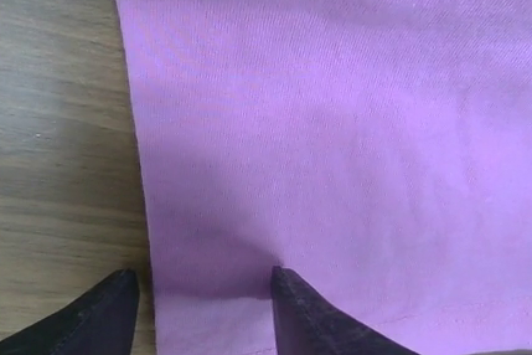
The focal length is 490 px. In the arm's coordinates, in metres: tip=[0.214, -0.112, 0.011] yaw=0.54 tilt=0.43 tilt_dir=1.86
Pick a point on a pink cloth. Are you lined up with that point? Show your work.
Pink cloth: pixel (375, 99)
Spot straight below the gripper: (203, 275)
Gap right in the picture ≈ 0.048 m
Gap up in the picture ≈ 0.053 m
Picture right, in the arm's axes = (cos(yaw), sin(yaw)) = (cos(0.54), sin(0.54)) = (0.858, 0.514)
Picture up, in the arm's axes = (-sin(yaw), cos(yaw)) = (-0.514, 0.858)
Move = gap right × picture right + gap up × picture up = 0.048 × (0.858, 0.514) + 0.053 × (-0.514, 0.858) = (0.014, 0.070) m
New position = tip + move = (0.214, -0.112) + (0.014, 0.070) = (0.228, -0.042) m
Distance to move = √(0.014² + 0.070²) = 0.071 m
Lined up (within 0.02 m)? 0.071 ≥ 0.02, so no
